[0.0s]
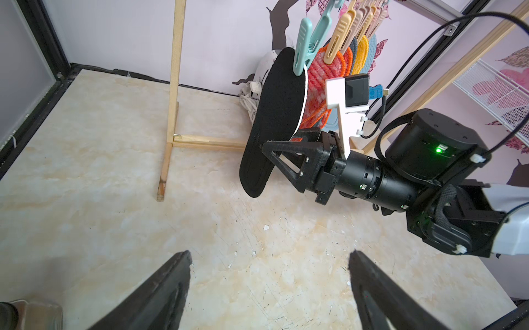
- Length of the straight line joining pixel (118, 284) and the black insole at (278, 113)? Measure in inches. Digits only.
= 12.9
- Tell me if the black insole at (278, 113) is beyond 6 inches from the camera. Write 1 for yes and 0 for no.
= 1
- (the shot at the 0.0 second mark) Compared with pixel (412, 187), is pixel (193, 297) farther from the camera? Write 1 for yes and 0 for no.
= 1
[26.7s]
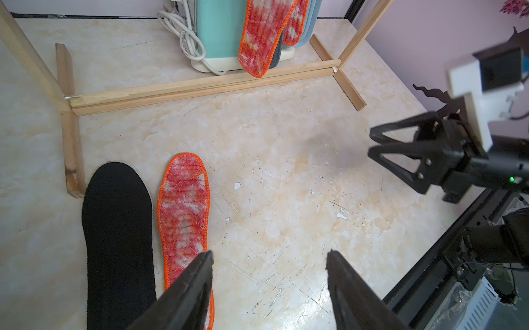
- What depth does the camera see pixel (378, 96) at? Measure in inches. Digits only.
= 22.4
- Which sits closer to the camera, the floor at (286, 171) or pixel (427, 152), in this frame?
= pixel (427, 152)
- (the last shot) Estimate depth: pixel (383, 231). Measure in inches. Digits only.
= 14.4
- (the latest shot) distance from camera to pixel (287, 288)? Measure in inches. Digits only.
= 10.9
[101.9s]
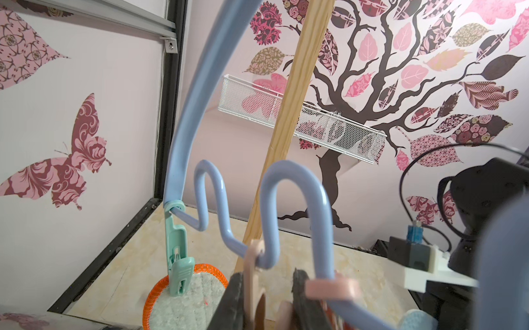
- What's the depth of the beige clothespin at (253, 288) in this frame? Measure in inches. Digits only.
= 3.1
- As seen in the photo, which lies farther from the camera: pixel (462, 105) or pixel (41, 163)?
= pixel (462, 105)
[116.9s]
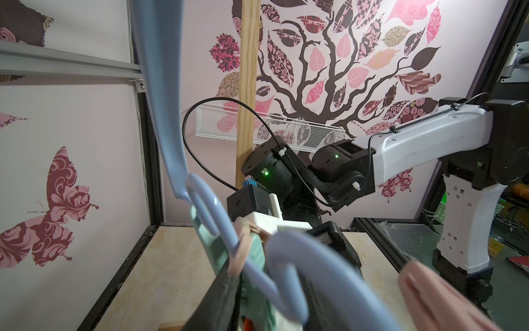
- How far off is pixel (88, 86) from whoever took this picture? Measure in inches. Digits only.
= 13.8
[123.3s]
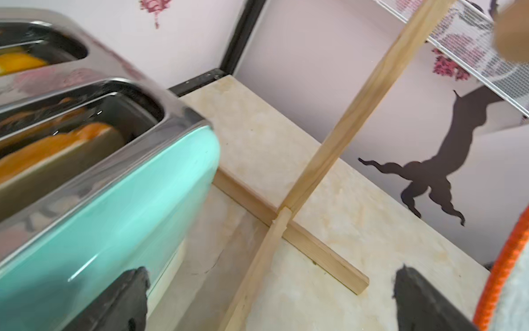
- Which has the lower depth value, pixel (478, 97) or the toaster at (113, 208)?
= toaster at (113, 208)
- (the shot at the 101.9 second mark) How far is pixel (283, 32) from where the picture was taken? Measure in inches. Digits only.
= 21.4
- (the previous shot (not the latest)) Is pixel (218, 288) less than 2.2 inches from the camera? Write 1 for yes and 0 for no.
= 0
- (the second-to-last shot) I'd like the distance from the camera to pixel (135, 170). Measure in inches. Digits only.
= 20.6
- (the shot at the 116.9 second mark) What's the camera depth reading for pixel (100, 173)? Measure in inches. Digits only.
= 15.6
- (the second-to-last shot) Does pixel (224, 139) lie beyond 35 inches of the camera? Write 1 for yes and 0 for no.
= 0
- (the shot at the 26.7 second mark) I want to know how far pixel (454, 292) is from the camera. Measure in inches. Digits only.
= 13.5
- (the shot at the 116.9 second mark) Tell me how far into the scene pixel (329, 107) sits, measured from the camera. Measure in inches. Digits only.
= 23.5
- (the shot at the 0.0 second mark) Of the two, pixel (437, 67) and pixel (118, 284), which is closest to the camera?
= pixel (118, 284)
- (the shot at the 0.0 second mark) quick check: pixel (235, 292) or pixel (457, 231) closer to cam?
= pixel (457, 231)
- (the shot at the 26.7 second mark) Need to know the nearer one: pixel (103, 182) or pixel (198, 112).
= pixel (103, 182)
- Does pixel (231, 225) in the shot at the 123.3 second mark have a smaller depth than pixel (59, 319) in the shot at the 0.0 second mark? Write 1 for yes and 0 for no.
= 0
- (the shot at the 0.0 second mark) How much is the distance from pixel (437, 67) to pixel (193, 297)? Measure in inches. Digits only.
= 42.6
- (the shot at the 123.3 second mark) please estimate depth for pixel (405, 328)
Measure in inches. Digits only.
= 3.8
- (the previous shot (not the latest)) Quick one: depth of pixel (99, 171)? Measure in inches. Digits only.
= 15.5
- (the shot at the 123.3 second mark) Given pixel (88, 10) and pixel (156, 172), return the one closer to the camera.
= pixel (156, 172)
